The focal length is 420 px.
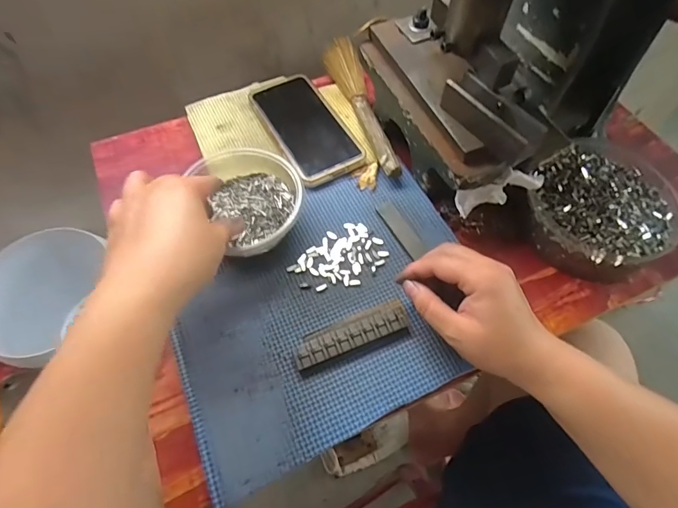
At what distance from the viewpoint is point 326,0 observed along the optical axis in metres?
0.625

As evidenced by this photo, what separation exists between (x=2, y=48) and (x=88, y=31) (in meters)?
0.108

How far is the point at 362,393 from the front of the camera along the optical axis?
342mm

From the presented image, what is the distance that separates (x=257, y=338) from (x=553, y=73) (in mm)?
372

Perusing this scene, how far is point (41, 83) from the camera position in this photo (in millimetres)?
619

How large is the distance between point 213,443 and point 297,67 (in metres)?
0.574

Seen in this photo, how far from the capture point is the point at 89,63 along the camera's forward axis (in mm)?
624

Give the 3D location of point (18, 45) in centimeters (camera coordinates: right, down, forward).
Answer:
(-42.9, -28.0, 56.1)

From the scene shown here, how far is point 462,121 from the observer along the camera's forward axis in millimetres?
374

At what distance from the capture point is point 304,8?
0.630m

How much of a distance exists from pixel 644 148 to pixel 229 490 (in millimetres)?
557

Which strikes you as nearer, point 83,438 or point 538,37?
point 83,438

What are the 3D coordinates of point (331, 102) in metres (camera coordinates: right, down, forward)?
(-0.009, -0.183, 0.504)

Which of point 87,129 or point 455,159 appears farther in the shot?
point 87,129

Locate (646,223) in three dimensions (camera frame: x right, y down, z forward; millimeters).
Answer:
(278, -27, 378)

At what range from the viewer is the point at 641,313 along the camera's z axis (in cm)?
134.1

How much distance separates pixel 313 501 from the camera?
95.8 centimetres

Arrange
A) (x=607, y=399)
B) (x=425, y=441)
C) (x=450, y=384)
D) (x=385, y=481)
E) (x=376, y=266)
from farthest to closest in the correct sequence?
(x=385, y=481)
(x=425, y=441)
(x=376, y=266)
(x=450, y=384)
(x=607, y=399)

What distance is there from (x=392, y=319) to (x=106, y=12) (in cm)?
59.8

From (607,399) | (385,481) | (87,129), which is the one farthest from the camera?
(385,481)

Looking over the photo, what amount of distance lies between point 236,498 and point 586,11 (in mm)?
478

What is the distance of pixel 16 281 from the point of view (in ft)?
2.955

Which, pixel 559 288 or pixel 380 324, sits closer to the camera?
pixel 380 324
